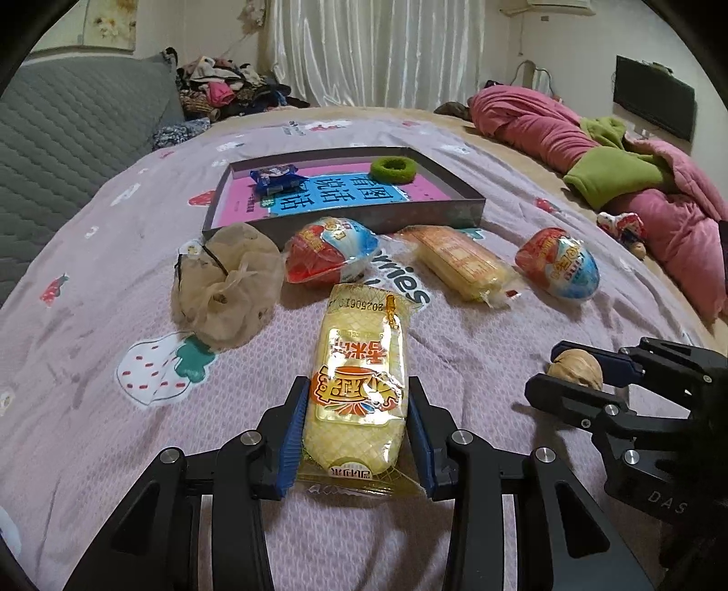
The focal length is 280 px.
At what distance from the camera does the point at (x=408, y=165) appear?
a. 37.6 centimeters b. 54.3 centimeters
a
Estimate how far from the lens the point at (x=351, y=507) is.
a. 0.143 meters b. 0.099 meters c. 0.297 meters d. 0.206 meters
b
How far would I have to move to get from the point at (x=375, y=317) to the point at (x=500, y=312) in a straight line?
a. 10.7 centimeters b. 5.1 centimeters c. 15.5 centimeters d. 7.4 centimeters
a
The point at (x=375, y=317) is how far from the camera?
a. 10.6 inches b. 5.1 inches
b
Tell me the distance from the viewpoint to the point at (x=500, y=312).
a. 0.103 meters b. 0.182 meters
b
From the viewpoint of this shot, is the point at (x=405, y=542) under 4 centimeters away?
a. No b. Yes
a
